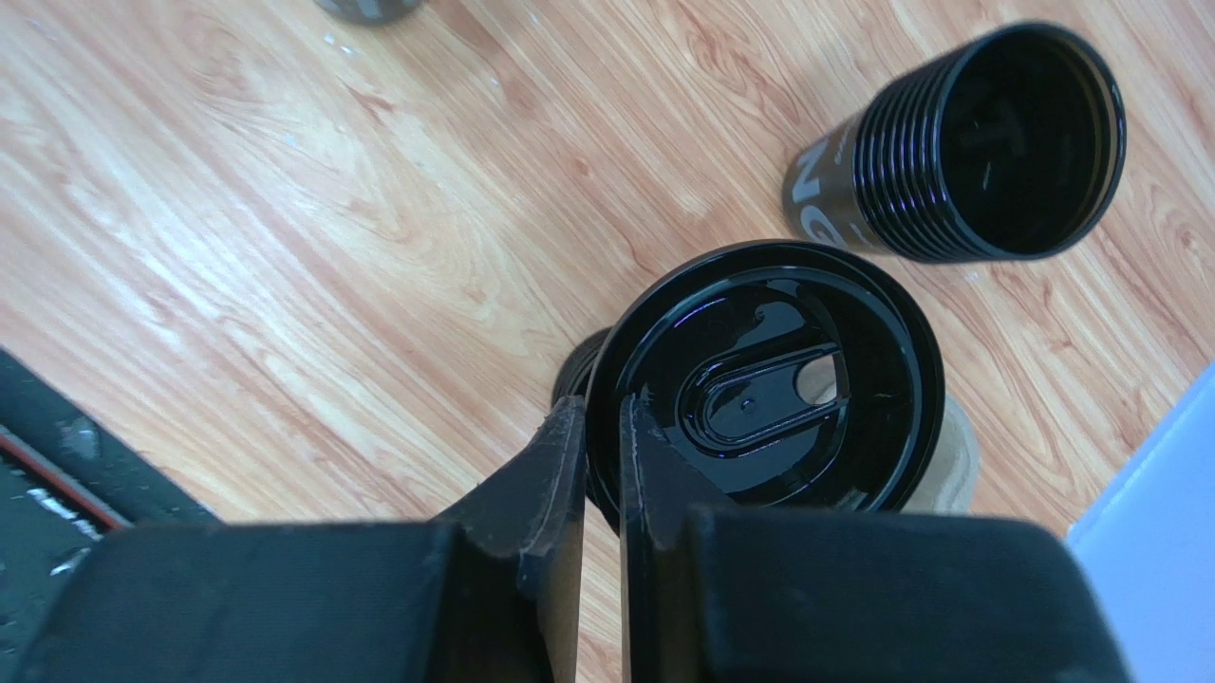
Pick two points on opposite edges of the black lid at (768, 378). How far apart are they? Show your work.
Actual size: about 8.6 cm
Endpoints: (588, 391), (942, 367)
Size in pixels = sqrt((942 - 588)^2 + (391 - 367)^2) = 355 px
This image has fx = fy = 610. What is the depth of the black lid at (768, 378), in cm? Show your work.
Depth = focal length * actual size / size in pixels = 610 * 8.6 / 355 = 14.8 cm
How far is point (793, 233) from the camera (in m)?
0.36
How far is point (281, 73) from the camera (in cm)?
29.9
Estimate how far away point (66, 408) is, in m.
0.30
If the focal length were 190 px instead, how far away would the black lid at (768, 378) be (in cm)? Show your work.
Depth = focal length * actual size / size in pixels = 190 * 8.6 / 355 = 4.6 cm
